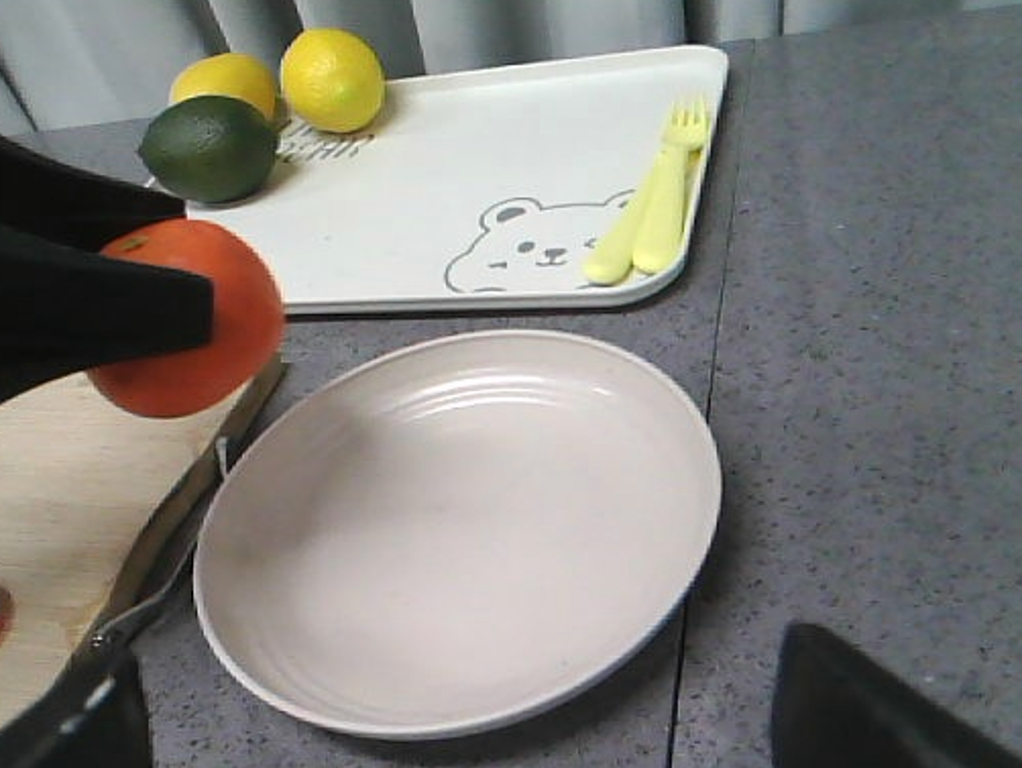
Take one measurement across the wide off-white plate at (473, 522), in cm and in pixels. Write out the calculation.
Actual size ≈ 18.7 cm
Opposite edges: (218, 655), (698, 414)
Size in pixels = sqrt((698 - 218)^2 + (655 - 414)^2) = 537 px
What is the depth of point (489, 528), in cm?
38.4
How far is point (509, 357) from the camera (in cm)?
43.6
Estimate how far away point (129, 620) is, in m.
0.39
